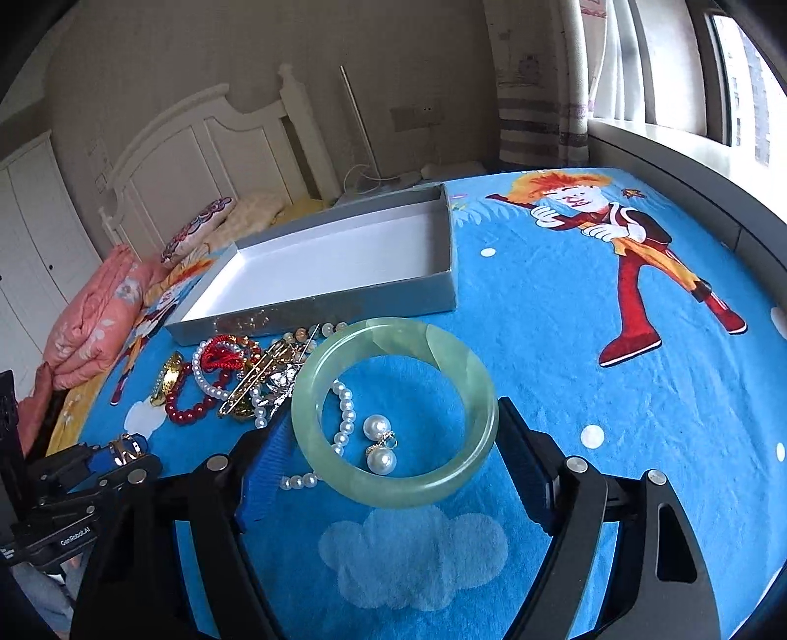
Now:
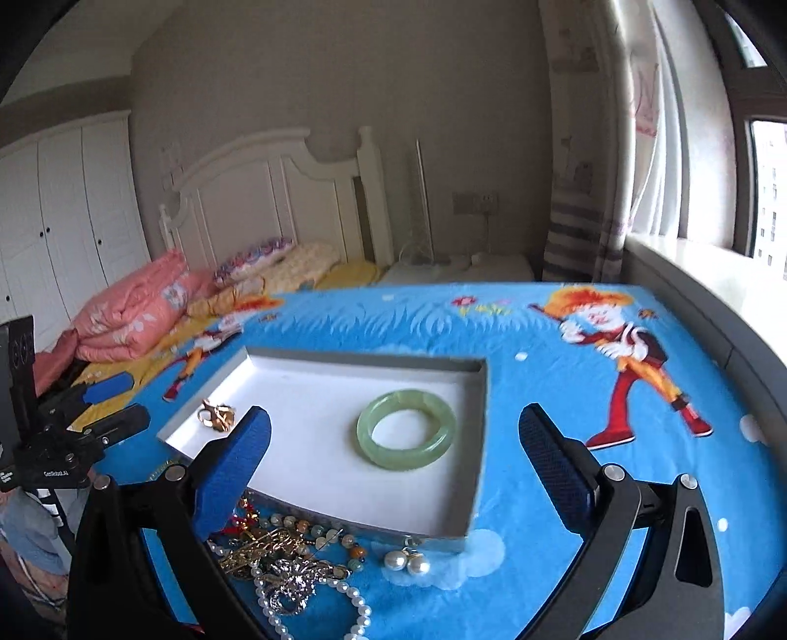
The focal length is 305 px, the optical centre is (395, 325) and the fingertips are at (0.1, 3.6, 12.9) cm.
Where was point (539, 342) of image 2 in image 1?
[508, 233]
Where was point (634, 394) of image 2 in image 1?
[645, 283]
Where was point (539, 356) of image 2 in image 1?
[512, 249]
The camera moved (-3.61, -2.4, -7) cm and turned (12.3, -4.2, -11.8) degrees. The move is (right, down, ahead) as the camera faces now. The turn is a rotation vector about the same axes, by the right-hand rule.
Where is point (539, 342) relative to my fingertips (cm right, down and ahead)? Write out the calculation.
In image 1: (508, 233)
Lens distortion: too large to triangulate
Depth by eye ≈ 32.4 cm
Right of the camera ≈ 16.6 cm
Down from the camera ≈ 2.0 cm
Offset = (right, down, depth) − fingertips = (16.6, 2.0, 32.4) − (0.1, 3.6, 12.9) = (16.5, -1.6, 19.5) cm
Would the fingertips close on that exact spot? no
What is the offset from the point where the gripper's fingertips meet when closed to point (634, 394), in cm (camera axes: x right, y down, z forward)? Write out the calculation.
In image 1: (645, 283)
Lens distortion: too large to triangulate
Depth by eye ≈ 22.1 cm
Right of the camera ≈ 23.0 cm
Down from the camera ≈ 6.6 cm
Offset = (right, down, depth) − fingertips = (23.0, 6.6, 22.1) − (0.1, 3.6, 12.9) = (22.9, 3.0, 9.2) cm
Would the fingertips close on that exact spot? no
